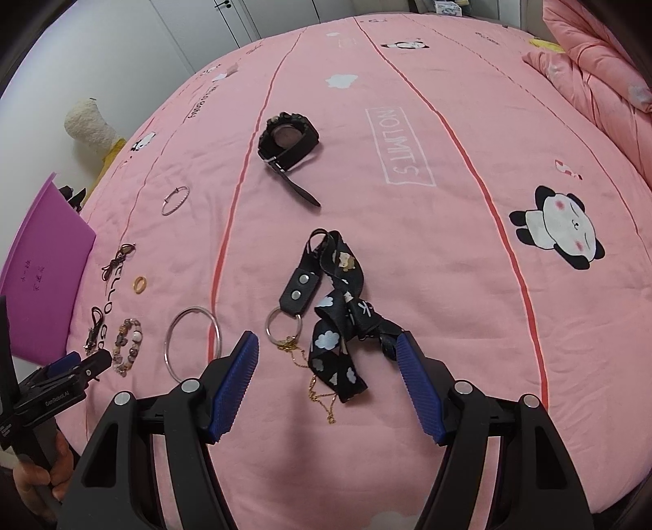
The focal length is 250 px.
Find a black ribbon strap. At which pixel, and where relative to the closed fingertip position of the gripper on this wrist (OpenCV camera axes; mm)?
(338, 326), offset (5, -9, 12)

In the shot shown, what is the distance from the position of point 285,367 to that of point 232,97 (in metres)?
0.574

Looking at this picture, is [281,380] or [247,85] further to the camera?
[247,85]

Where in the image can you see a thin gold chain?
[322,398]

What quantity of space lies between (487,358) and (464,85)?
408 mm

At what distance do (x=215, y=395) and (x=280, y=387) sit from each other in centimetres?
9.5

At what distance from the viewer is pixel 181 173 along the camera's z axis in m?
0.323

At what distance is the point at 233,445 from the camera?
0.478 ft

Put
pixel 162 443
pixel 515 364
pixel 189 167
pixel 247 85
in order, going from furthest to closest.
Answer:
pixel 247 85
pixel 189 167
pixel 162 443
pixel 515 364

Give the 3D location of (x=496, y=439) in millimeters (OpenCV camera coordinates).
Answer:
(106, 101, 107)

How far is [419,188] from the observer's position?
19.9 centimetres

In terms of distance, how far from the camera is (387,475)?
117 millimetres

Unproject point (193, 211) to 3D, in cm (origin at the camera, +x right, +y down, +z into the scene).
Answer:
(-16.4, -8.3, 26.9)

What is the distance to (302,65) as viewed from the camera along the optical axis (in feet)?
1.407

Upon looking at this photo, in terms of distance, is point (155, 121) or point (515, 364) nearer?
point (515, 364)

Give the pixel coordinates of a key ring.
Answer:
(284, 326)

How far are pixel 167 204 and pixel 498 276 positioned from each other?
39.8cm

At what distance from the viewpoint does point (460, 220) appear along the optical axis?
0.580 ft

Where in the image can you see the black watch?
(289, 143)

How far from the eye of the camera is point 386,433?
0.130 meters

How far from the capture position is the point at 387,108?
0.265 meters
